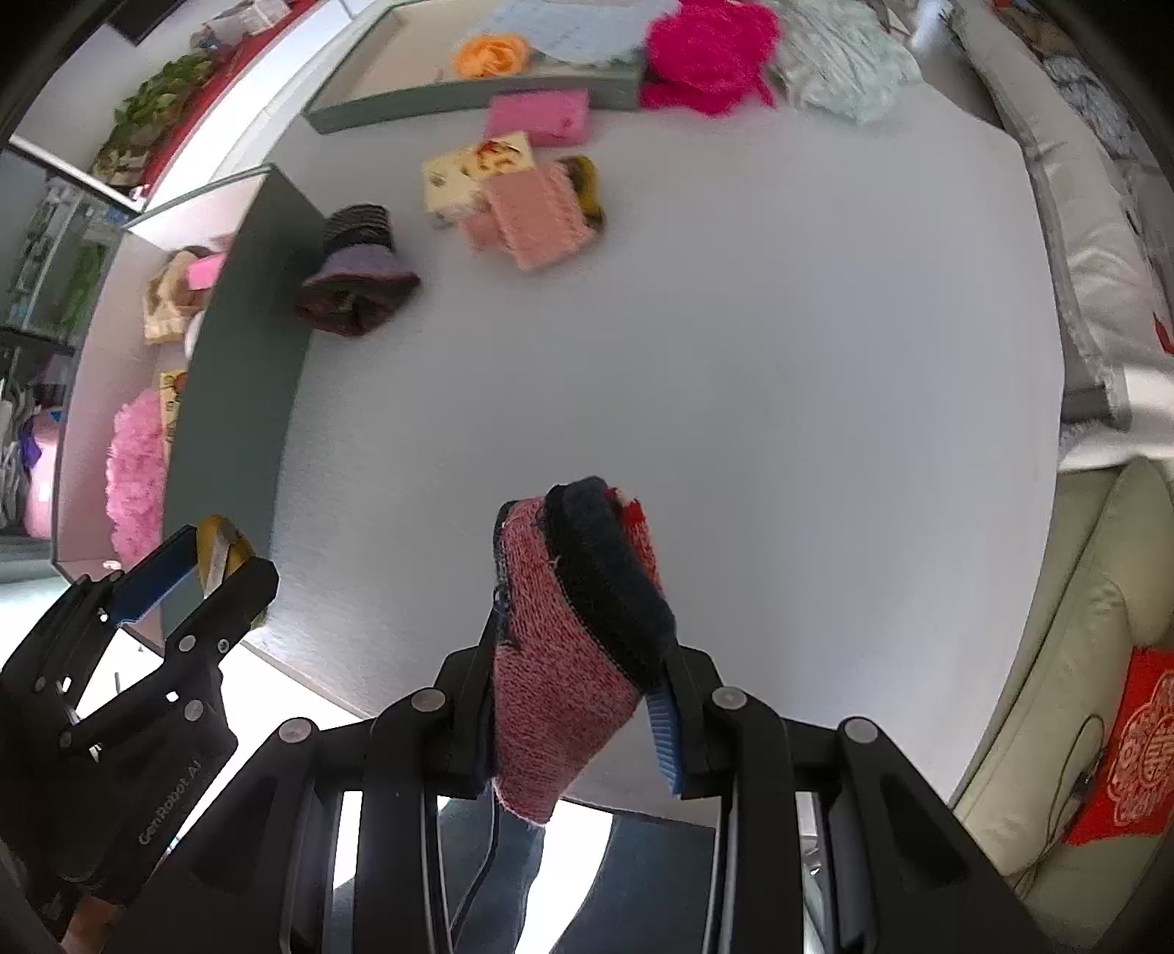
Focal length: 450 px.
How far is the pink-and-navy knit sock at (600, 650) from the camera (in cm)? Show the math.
True size ≈ 3.3 cm
Edge pixels: (496, 650), (662, 651)
Size in the image = √((662 − 496)² + (651 − 650)²) = 166 px
Distance from the camera = focal length × true size ÷ size in the image = 450 × 3.3 ÷ 166 = 8.9 cm
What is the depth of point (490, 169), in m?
0.215
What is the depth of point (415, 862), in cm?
4.2
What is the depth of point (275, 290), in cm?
19.7
